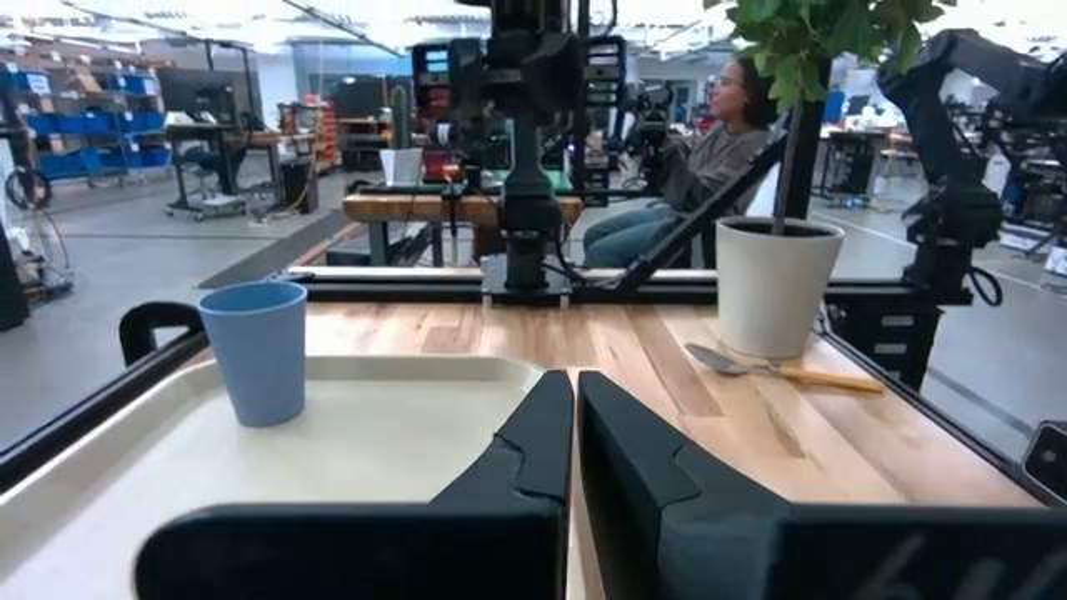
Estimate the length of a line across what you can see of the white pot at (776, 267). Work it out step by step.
Real size ~ 10.8 cm
Edge pixels: (720, 285), (824, 291)
Apparent size = sqrt((824 - 720)**2 + (291 - 285)**2) = 104 px
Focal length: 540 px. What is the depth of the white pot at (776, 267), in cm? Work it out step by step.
Depth = focal length * real size / apparent size = 540 * 10.8 / 104 = 56.1 cm
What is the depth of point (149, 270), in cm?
360.3
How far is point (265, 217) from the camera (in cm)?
500.3
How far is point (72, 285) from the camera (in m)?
3.316
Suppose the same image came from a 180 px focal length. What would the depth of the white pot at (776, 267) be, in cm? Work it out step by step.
Depth = focal length * real size / apparent size = 180 * 10.8 / 104 = 18.7 cm
